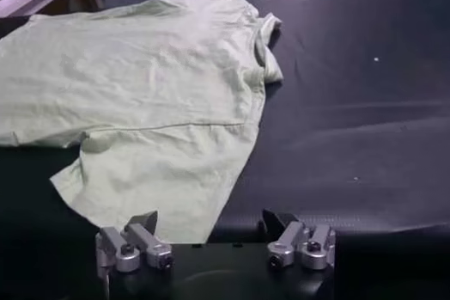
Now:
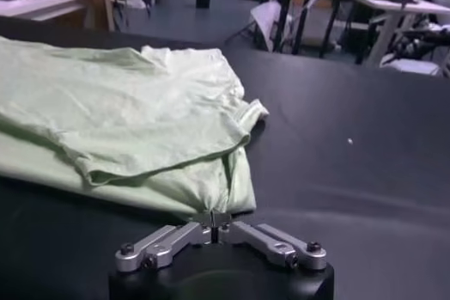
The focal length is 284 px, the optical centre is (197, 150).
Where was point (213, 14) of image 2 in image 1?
out of view
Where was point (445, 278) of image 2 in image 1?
out of view
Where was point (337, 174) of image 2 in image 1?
[372, 88]
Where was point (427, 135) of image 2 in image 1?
[448, 34]
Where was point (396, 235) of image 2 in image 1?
[438, 126]
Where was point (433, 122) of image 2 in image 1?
out of view
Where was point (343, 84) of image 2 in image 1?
[354, 6]
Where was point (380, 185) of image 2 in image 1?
[413, 89]
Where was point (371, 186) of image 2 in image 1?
[406, 92]
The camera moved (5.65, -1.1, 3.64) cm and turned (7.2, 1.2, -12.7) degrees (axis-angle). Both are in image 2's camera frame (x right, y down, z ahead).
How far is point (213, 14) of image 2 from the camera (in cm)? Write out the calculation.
Match in image 1: out of view, so can't triangulate
Depth ≈ 452.3 cm
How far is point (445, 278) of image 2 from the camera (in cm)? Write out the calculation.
Match in image 1: out of view, so can't triangulate
Depth ≈ 22.1 cm
